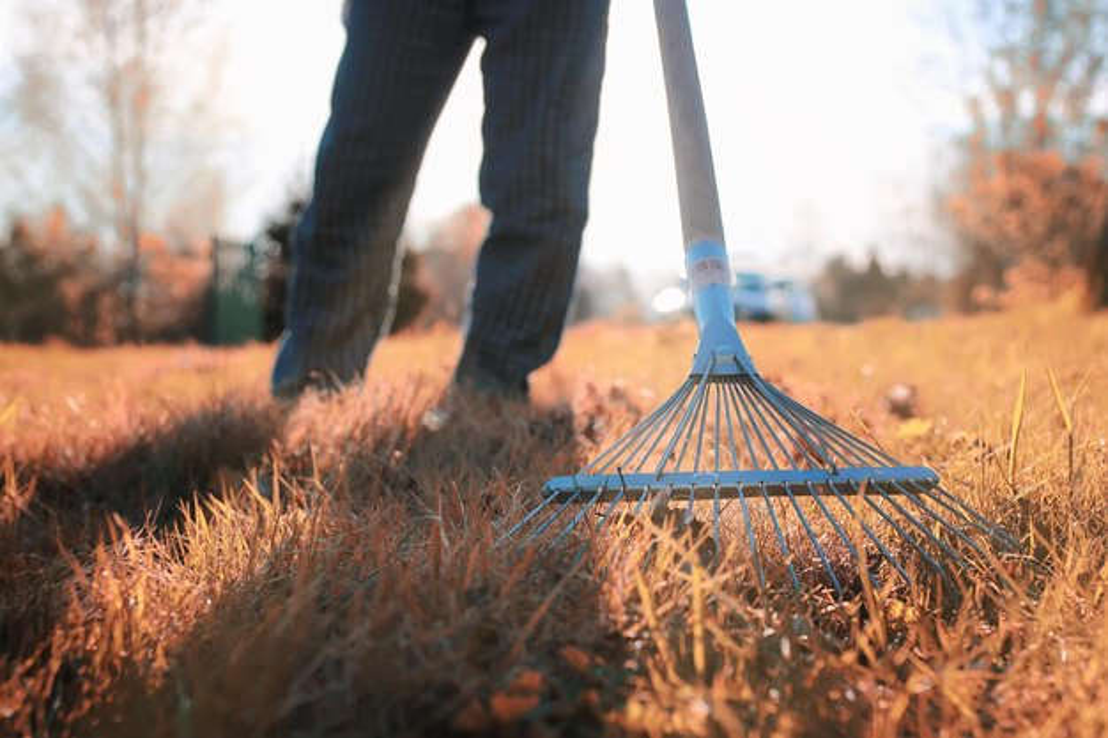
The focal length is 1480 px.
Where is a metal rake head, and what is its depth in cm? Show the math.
Position in the image: (770, 487)
Edge pixels: (551, 480), (1015, 540)
Span in the image = √((1015 - 551)² + (540 - 480)²) = 468 px
Real span ≈ 39.2 cm
Distance from the camera = focal length · real span / span in the image = 1480 · 39.2 / 468 = 124.0 cm
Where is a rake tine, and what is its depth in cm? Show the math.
Position in the image: (838, 432)
Edge pixels: (770, 388), (898, 464)
Span in the image = √((898 - 770)² + (464 - 388)²) = 149 px
Real span ≈ 12.8 cm
Distance from the camera = focal length · real span / span in the image = 1480 · 12.8 / 149 = 127.1 cm
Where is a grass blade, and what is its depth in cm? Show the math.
Position in the image: (1016, 425)
Edge pixels: (1011, 484), (1025, 361)
Span in the image = √((1025 - 1011)² + (484 - 361)²) = 124 px
Real span ≈ 11.1 cm
Distance from the camera = focal length · real span / span in the image = 1480 · 11.1 / 124 = 132.5 cm
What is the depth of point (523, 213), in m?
1.868
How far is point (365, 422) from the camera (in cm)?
160.1
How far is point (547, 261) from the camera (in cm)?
188.0
